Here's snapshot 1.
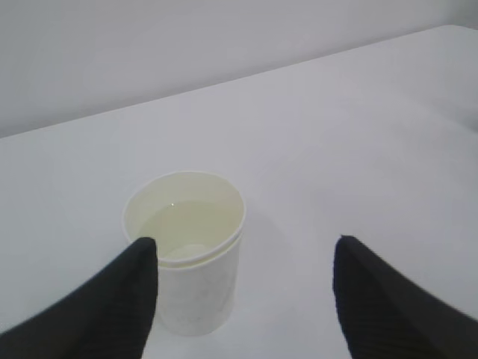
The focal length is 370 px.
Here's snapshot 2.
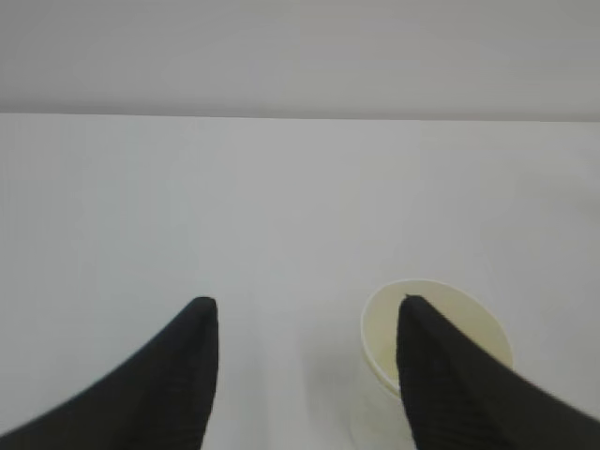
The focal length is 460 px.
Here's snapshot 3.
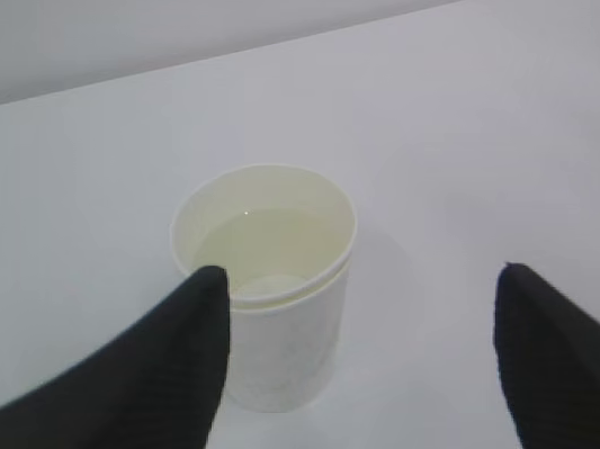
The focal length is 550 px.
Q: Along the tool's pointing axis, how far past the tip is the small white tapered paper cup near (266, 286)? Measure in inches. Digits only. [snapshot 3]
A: 5.5
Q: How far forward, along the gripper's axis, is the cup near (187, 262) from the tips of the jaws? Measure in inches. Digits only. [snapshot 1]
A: 2.0
